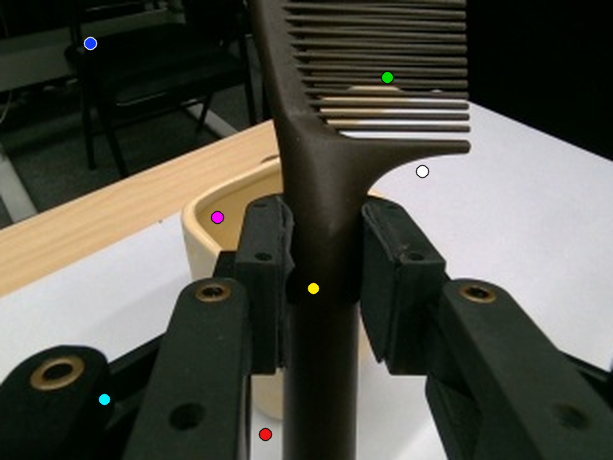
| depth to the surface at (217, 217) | 20.5 centimetres |
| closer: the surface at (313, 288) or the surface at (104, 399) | the surface at (104, 399) |
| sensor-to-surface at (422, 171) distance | 40.9 centimetres |
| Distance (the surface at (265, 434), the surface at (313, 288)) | 15.7 centimetres |
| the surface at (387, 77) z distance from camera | 10.1 centimetres |
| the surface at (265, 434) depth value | 22.1 centimetres |
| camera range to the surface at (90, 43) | 114.3 centimetres |
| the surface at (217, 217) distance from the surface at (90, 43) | 121.0 centimetres |
